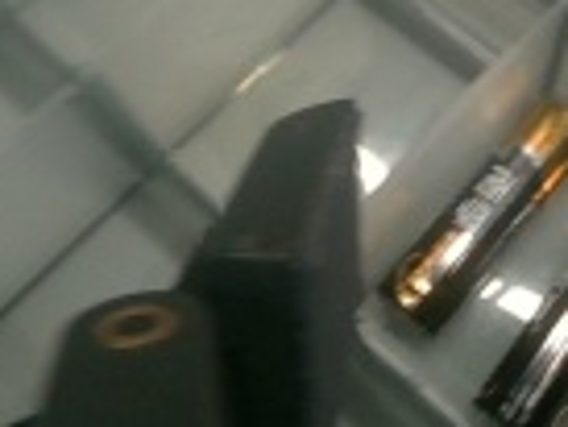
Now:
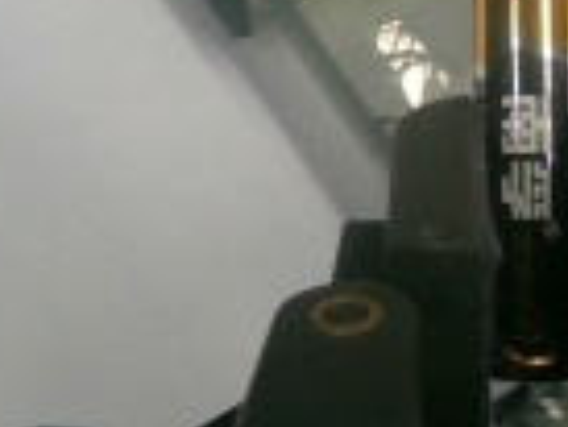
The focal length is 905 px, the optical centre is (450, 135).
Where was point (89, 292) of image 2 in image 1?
out of view
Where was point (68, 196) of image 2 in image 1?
out of view
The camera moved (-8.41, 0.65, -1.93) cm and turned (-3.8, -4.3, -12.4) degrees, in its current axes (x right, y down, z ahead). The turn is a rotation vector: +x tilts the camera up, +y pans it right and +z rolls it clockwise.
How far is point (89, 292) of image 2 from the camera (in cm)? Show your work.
Same point in image 1: out of view, so can't triangulate
Depth by eye ≈ 18.3 cm
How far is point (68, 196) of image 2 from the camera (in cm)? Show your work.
Same point in image 1: out of view, so can't triangulate
Depth by eye ≈ 18.8 cm
